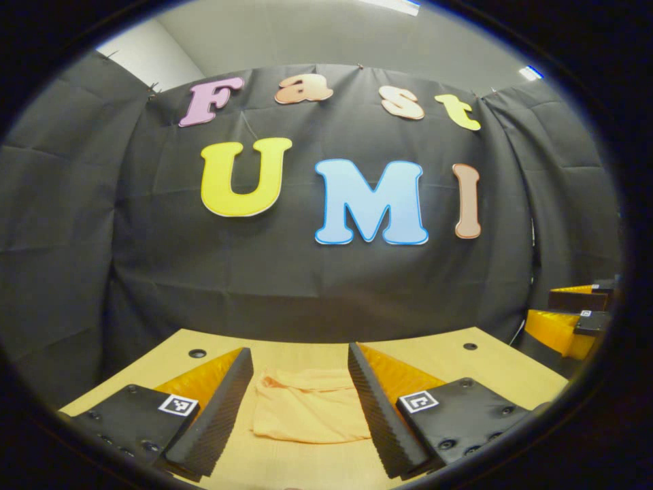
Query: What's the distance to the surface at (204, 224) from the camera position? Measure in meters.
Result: 0.633 meters
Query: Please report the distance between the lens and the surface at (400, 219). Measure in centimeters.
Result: 65.8 centimeters
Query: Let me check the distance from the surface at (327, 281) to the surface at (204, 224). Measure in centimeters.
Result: 45.5 centimeters
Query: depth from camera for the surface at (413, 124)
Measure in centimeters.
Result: 64.4 centimeters
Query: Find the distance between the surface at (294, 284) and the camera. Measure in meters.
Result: 0.656 meters
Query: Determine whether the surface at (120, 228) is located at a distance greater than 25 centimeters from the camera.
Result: yep
